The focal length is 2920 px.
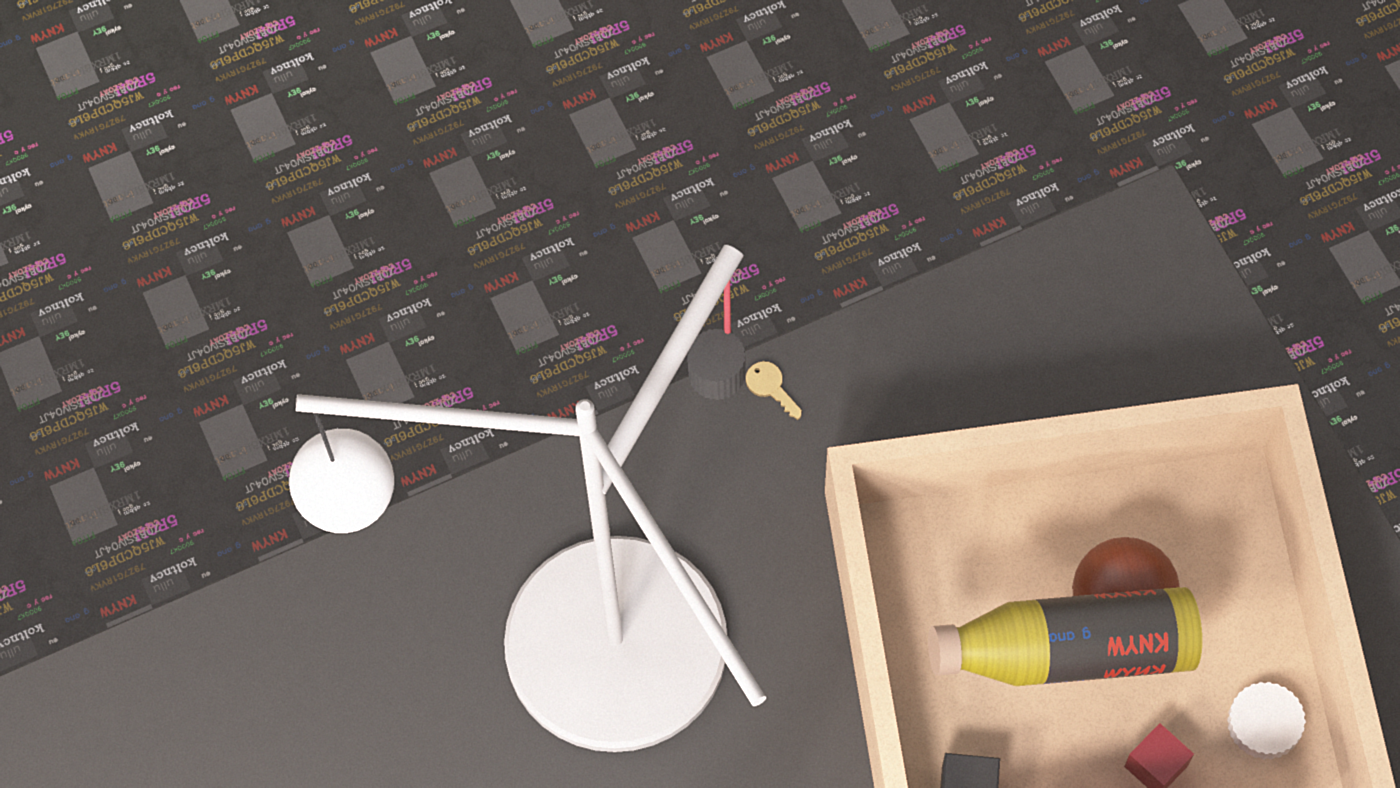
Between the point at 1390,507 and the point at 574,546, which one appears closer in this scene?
the point at 574,546

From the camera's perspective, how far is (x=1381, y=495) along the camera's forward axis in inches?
110.10

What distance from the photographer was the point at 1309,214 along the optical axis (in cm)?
291.7

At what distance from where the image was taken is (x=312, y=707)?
6.052 ft

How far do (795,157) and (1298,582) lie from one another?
1189 millimetres

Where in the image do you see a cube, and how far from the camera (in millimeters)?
[1158,759], 1790 millimeters

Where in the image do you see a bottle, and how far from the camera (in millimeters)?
(1075, 638), 1741 millimeters

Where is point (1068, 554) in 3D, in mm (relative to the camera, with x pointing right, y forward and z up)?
(237, 1874, -103)

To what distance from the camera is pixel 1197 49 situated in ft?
9.820

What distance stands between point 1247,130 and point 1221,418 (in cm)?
117.2

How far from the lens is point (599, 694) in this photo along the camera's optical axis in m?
1.830

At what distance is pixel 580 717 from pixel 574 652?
4.3cm

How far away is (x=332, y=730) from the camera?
183.8cm

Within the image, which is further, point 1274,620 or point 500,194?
point 500,194

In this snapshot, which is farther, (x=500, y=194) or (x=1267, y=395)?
(x=500, y=194)

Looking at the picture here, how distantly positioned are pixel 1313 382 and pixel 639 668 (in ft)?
3.955

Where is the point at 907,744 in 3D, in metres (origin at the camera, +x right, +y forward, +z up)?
(0.130, 1.826, -0.219)

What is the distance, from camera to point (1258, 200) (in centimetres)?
292.4

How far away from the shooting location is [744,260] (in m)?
2.906
